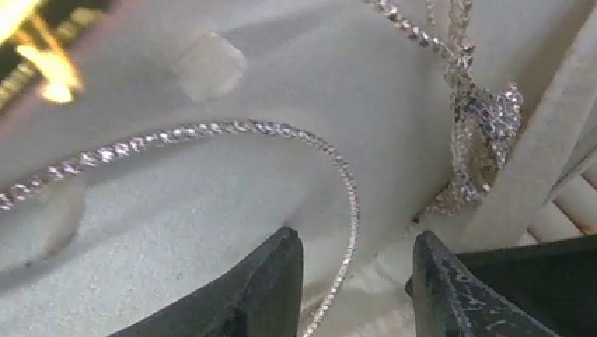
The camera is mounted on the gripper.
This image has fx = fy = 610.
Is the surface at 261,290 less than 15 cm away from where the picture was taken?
Yes
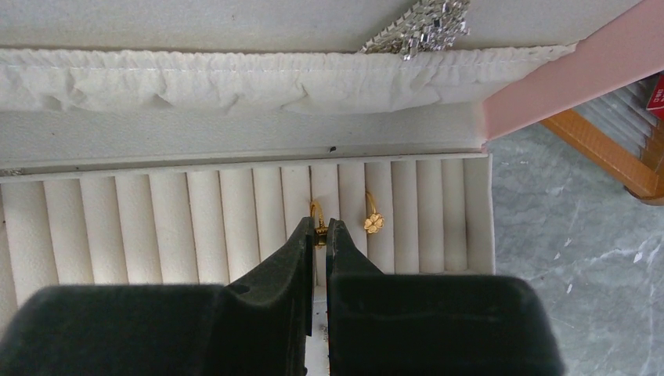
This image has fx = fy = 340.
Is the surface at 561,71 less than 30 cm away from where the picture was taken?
Yes
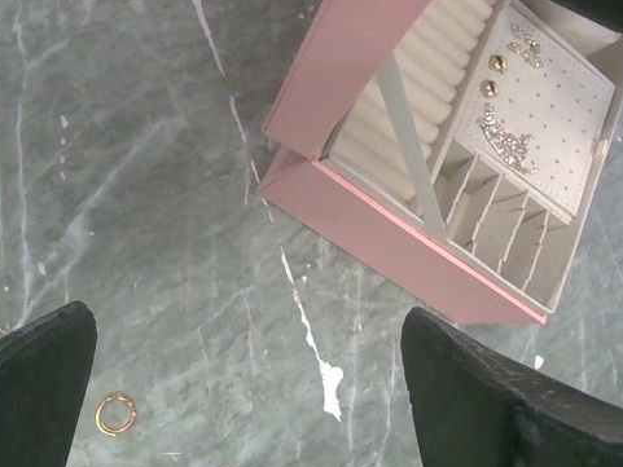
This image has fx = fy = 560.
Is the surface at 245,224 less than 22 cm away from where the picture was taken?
No
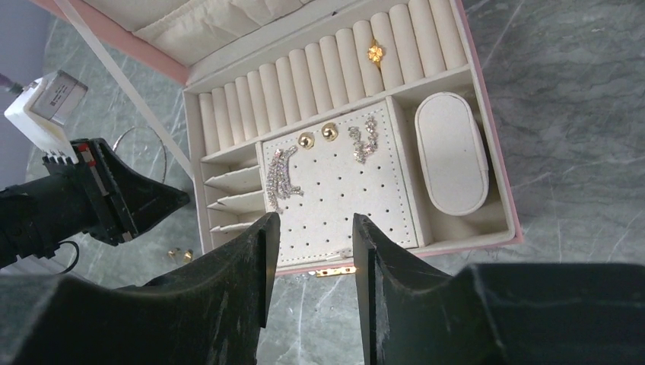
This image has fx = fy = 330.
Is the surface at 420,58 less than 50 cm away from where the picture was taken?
Yes
